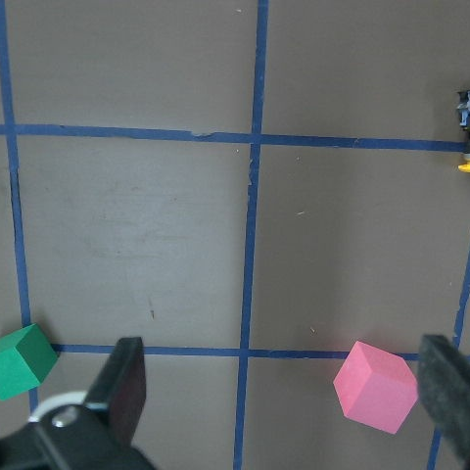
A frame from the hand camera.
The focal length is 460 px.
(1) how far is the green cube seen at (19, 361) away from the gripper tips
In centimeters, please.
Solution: 39.0 cm
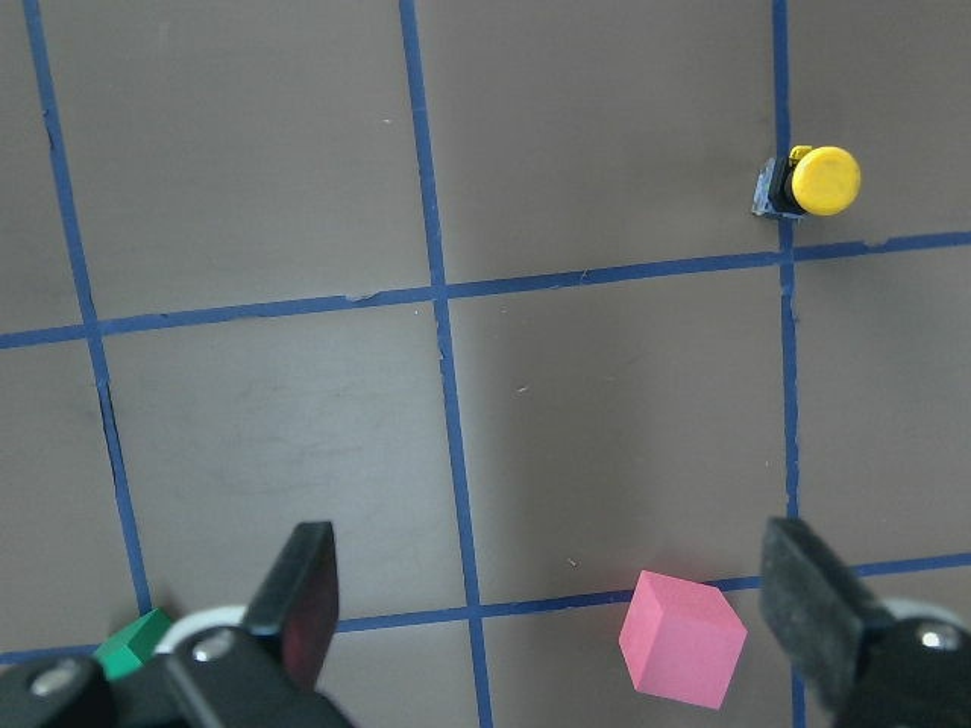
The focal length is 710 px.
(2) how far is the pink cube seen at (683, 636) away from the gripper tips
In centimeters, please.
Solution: 34.6 cm
